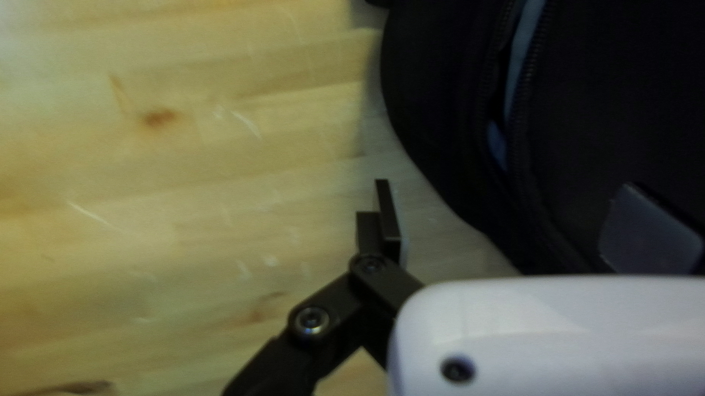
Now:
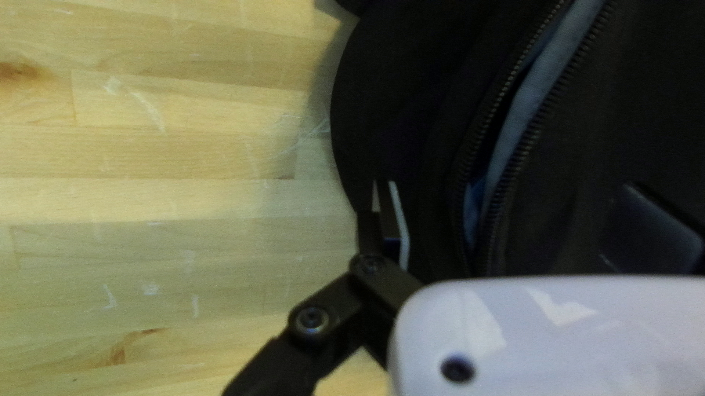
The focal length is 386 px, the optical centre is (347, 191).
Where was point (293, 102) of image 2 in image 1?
[351, 92]
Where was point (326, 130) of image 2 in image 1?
[383, 109]
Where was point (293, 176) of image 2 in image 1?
[364, 153]
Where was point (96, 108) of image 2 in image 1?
[212, 130]
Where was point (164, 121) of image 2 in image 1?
[258, 129]
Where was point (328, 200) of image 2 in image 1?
[396, 168]
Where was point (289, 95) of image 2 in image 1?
[346, 87]
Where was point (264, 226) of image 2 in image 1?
[347, 199]
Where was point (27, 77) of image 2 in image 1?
[168, 119]
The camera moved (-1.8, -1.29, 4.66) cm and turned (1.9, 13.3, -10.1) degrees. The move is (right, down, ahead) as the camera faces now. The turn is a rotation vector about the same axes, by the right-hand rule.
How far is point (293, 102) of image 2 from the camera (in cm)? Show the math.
In image 1: (351, 92)
Lens distortion: small
With the camera's turn undone = (351, 92) rotated by (-1.9, -13.3, 10.1) degrees = (277, 98)
Disparity in x = 277 - 293 = -16 px
Pixels from centre = 277 - 347 = -70 px
Depth = (focal length * move right - pixels from centre * move ahead) / disparity = (386 * (-1.8) - (-70) * 4.66) / (-16) = (-694.8 - (-326.2)) / (-16) = -368.6 / (-16) = 23.0 cm
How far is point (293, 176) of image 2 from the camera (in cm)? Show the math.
In image 1: (364, 153)
Lens distortion: small
With the camera's turn undone = (364, 153) rotated by (-1.9, -13.3, 10.1) degrees = (279, 161)
Disparity in y = 161 - 176 = -15 px
Pixels from centre = 161 - 191 = -30 px
Depth = (focal length * move down - pixels from centre * move ahead) / disparity = (386 * (-1.29) - (-30) * 4.66) / (-15) = (-497.94 - (-139.8)) / (-15) = -358.14 / (-15) = 23.9 cm
